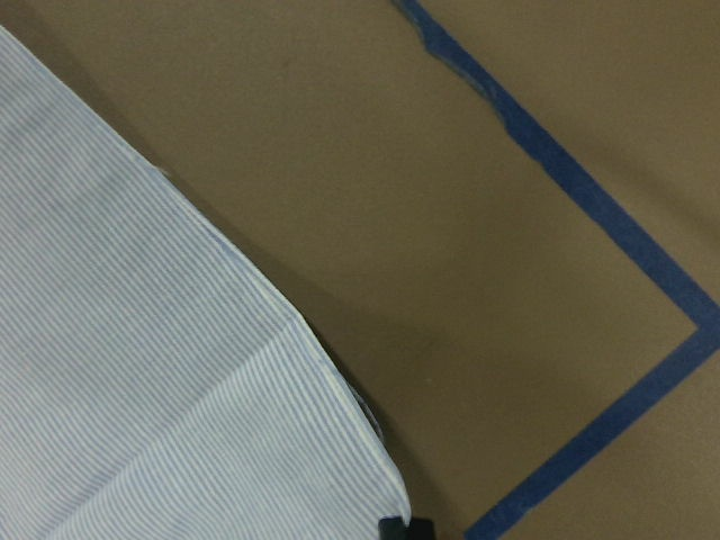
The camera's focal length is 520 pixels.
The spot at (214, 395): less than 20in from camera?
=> yes
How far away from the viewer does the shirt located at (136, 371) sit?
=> 8.1in
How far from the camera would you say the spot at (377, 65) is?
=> 7.4in
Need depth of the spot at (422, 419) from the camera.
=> 7.7in
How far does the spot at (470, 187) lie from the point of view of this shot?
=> 7.4in
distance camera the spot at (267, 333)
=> 7.8in
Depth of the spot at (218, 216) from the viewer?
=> 7.8in
